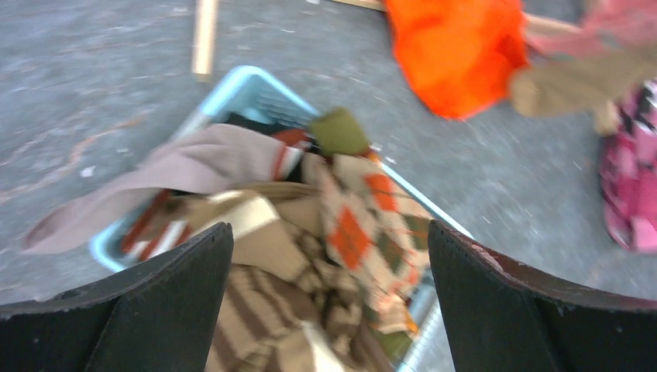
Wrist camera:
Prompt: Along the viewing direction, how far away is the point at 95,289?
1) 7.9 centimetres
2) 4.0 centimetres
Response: 1

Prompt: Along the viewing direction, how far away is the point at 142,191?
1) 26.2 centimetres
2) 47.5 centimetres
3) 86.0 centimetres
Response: 1

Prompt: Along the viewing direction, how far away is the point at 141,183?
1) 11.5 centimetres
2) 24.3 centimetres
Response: 2

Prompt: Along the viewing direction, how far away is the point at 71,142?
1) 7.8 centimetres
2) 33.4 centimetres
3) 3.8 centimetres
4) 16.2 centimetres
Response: 2

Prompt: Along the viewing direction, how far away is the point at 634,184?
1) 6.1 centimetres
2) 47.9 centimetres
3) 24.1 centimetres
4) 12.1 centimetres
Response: 2

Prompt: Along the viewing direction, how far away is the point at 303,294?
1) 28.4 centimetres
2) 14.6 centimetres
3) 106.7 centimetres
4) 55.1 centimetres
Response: 1

